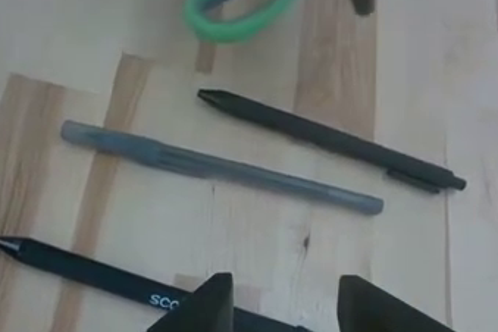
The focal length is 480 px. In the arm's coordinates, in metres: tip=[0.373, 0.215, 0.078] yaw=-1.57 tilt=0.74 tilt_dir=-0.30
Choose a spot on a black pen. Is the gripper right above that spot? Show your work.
Black pen: at (162, 297)
Spot straight below the gripper: (208, 328)
Offset right in the image ~ -0.020 m
Offset up in the image ~ 0.010 m
Image right, in the arm's axes = (cos(yaw), sin(yaw)) = (cos(-1.57), sin(-1.57)) = (0.001, -1.000)
Image up, in the arm's axes = (-sin(yaw), cos(yaw)) = (1.000, 0.001)
Move = offset right * image right + offset up * image up = -0.020 * (0.001, -1.000) + 0.010 * (1.000, 0.001) = (0.010, 0.020) m
Target = tip + move = (0.373, 0.215) + (0.010, 0.020) = (0.383, 0.235) m
Length of the move = sqrt(0.010**2 + 0.020**2) = 0.022 m
Lined up (within 0.02 m)? 0.022 >= 0.02, so no
